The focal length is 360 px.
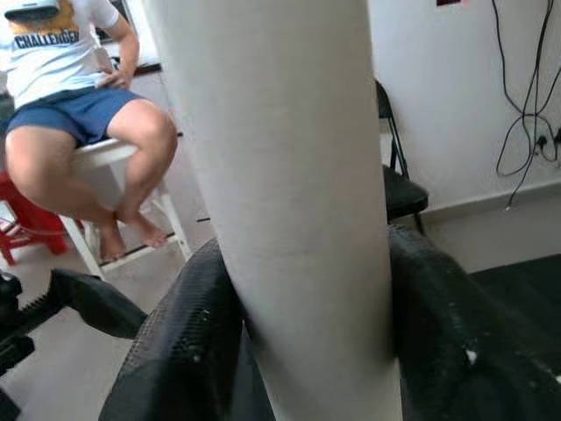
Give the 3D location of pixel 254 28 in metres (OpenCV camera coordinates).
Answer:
(-0.004, -0.026, 0.051)

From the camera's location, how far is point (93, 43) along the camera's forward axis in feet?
3.317

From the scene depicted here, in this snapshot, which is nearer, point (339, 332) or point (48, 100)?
point (339, 332)

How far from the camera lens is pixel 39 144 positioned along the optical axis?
0.874 metres

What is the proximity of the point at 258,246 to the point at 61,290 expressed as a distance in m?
0.218

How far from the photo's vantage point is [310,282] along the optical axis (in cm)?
6.2

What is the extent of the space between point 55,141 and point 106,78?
0.258 metres

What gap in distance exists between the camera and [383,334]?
0.074m

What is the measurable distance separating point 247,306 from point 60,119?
107.4cm

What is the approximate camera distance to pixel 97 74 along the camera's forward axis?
1.024m

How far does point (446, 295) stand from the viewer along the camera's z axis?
0.061 m

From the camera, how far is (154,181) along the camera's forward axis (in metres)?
1.078

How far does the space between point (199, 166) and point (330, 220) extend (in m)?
0.024

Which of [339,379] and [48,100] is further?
[48,100]

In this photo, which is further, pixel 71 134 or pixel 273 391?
pixel 71 134

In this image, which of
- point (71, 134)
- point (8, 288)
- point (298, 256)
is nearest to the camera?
point (298, 256)

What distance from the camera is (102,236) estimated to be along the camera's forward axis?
1.118 metres

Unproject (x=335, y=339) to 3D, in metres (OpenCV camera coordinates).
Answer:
(0.010, 0.026, 0.069)

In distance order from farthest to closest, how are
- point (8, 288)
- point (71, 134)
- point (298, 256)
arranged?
point (71, 134) → point (8, 288) → point (298, 256)

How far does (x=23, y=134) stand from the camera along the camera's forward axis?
872 millimetres

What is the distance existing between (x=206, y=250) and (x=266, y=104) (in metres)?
0.037

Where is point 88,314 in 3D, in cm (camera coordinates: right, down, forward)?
(-11.9, 6.5, 21.6)

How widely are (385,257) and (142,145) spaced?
103.3 cm
